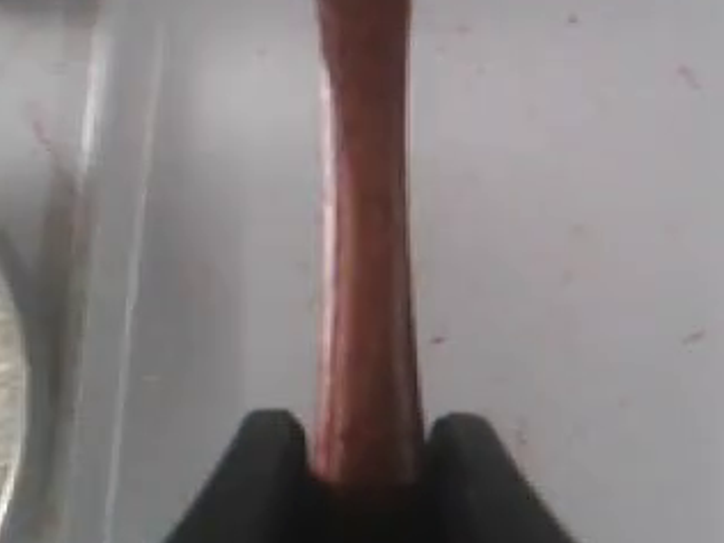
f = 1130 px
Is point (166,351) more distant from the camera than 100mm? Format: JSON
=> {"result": true}
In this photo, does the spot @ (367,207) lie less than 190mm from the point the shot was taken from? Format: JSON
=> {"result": true}
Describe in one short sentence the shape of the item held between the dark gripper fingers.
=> It is long and narrow, like a bar or handle.
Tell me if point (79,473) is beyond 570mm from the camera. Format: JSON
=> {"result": false}
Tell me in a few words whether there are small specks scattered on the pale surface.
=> Yes, several small specks.
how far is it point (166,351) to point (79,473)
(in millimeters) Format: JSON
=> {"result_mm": 39}
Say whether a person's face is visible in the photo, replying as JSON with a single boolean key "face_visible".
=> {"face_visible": false}
